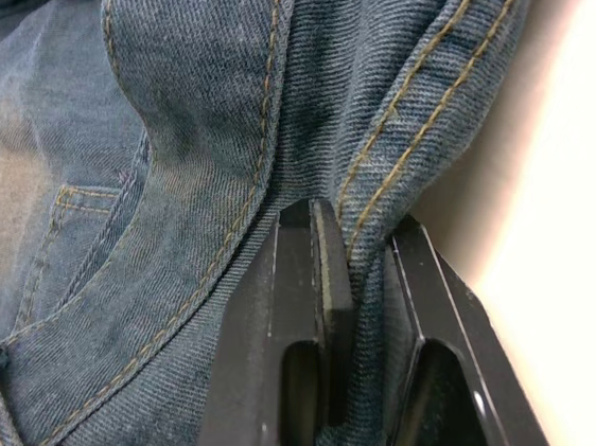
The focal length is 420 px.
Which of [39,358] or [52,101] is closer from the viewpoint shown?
[39,358]

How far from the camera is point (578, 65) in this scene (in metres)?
0.079

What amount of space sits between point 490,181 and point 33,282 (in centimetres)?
14.3

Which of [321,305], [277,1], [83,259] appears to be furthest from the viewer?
[83,259]

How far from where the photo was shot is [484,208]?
86 millimetres

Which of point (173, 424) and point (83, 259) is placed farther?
point (83, 259)

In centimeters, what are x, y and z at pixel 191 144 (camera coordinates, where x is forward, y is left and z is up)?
(10.5, 2.7, 2.0)

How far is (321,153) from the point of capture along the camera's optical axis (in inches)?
3.64

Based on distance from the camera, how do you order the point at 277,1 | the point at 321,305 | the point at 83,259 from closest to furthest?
1. the point at 321,305
2. the point at 277,1
3. the point at 83,259

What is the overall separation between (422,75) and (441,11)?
0.038ft

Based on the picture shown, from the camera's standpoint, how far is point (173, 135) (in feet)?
0.345

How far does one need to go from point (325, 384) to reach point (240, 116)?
58 millimetres

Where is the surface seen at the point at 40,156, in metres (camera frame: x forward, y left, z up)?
(0.160, 0.097, 0.025)

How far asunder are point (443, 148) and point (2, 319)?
0.165 metres

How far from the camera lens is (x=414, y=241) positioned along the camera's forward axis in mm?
70

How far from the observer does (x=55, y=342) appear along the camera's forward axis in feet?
0.366

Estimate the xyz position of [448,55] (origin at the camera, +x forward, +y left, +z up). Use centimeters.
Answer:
(6.6, -2.4, 2.7)

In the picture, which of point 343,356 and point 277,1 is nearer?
point 343,356

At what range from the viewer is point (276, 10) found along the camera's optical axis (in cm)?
8.4

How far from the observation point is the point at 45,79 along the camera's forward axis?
163 millimetres

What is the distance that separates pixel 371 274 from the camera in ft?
0.226

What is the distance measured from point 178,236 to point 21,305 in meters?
0.079

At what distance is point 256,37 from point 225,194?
36 mm
